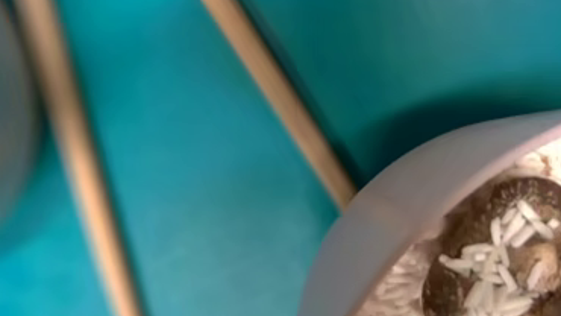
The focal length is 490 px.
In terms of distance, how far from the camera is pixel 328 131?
0.14 meters

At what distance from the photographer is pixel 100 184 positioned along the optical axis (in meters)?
0.15

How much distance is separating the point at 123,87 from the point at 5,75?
2.9cm

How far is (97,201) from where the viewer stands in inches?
5.79

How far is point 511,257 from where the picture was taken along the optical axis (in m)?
0.10

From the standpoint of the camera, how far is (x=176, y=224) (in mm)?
149

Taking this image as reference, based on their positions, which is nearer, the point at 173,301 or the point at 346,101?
the point at 346,101

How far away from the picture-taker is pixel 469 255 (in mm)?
107

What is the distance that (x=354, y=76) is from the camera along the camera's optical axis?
133 mm

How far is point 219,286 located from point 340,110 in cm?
6.7

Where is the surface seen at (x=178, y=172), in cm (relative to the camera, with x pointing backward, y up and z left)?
(-14.5, -0.4, 3.0)

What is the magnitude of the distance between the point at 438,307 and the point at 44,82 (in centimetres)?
11.9

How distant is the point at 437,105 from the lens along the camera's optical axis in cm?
13.2

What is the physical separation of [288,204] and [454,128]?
51 mm

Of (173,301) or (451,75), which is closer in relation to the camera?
(451,75)

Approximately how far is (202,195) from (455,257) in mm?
74

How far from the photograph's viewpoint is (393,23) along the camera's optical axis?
12.8cm

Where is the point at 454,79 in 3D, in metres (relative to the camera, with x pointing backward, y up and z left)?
(-0.130, 0.020, -0.046)

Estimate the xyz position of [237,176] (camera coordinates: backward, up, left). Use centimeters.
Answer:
(-14.3, -0.6, 1.2)

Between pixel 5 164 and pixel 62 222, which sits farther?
pixel 62 222
